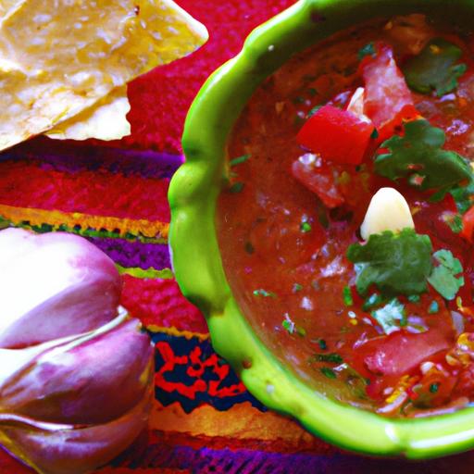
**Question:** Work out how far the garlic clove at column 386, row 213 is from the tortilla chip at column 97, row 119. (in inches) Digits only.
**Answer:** 4.2

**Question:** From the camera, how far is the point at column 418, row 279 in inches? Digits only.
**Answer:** 12.8

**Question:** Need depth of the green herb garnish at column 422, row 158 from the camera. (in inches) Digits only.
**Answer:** 12.9

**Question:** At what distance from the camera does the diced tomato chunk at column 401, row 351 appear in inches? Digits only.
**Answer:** 12.8

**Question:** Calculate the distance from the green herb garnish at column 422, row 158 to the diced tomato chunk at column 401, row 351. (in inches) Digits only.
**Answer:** 2.3

